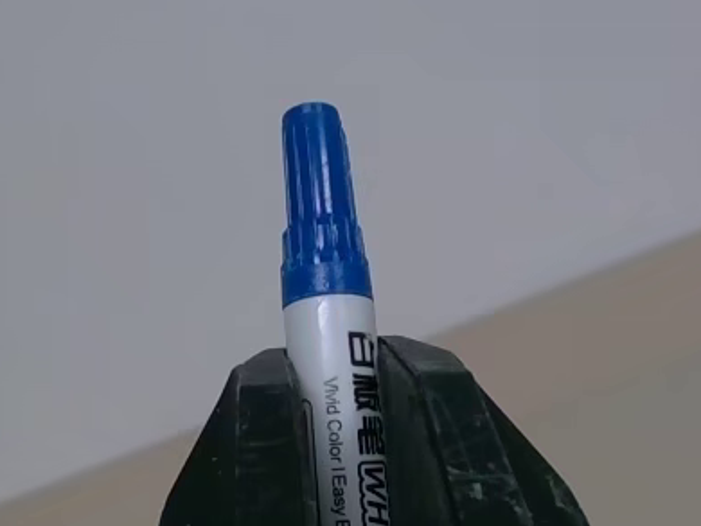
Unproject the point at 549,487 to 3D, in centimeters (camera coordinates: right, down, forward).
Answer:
(1.9, 2.1, 6.8)

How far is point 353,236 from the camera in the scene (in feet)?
0.345

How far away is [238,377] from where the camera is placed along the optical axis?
0.085m

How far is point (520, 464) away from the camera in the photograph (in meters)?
0.070

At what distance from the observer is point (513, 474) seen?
6.8 centimetres

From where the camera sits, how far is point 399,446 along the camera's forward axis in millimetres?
82

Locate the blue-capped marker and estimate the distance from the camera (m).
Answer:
(322, 221), 0.104 m

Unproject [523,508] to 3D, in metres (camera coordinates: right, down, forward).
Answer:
(0.015, 0.022, 0.065)

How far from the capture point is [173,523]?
0.065m

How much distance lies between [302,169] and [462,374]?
4.2 centimetres

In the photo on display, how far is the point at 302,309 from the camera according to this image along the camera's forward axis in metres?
0.099

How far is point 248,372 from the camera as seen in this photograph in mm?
87

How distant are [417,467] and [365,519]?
0.017m
